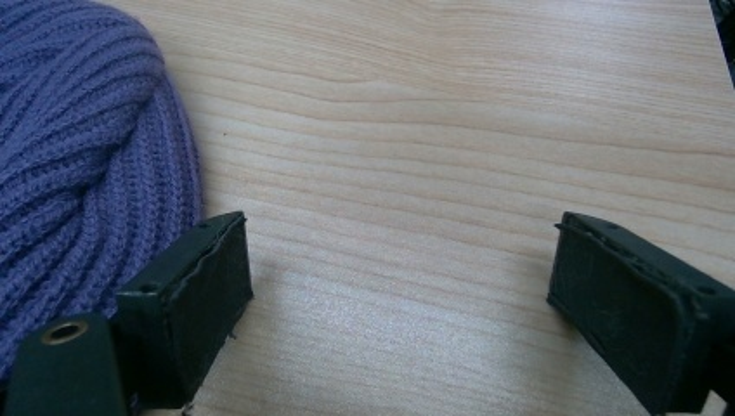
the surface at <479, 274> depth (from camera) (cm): 10
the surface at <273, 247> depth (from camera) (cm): 11
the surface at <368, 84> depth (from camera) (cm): 14
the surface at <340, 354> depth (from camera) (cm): 9
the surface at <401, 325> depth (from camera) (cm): 10
